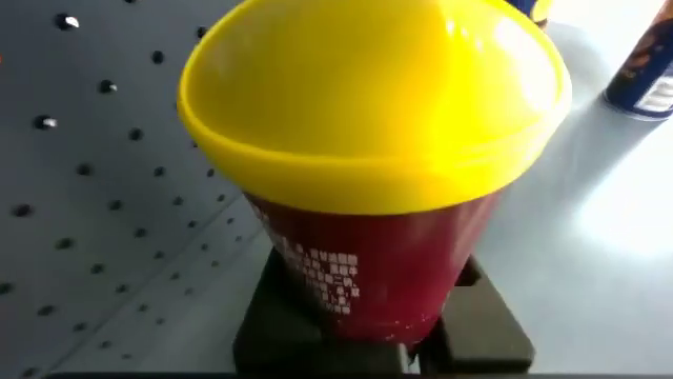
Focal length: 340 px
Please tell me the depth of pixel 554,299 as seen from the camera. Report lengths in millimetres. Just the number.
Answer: 241
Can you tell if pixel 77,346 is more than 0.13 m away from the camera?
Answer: yes
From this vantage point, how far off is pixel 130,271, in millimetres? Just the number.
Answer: 199
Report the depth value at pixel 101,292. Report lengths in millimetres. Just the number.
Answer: 189
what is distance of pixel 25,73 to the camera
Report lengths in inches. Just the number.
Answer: 4.8
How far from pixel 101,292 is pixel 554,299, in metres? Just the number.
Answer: 0.287
